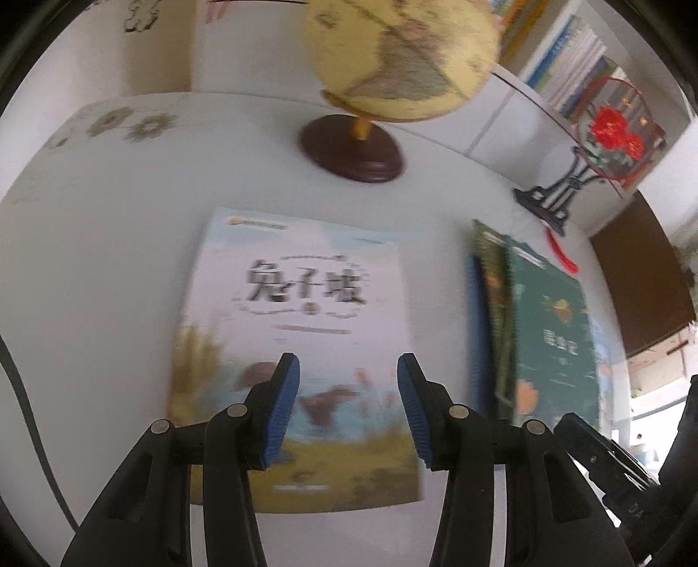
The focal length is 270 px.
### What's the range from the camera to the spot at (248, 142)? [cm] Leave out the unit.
26.5

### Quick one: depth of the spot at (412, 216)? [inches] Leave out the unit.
11.0

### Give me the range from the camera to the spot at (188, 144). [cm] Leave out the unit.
24.1

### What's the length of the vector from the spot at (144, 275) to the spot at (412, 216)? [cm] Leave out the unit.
26.5

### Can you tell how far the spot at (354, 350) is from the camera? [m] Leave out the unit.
0.190

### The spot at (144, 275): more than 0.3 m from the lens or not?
No.

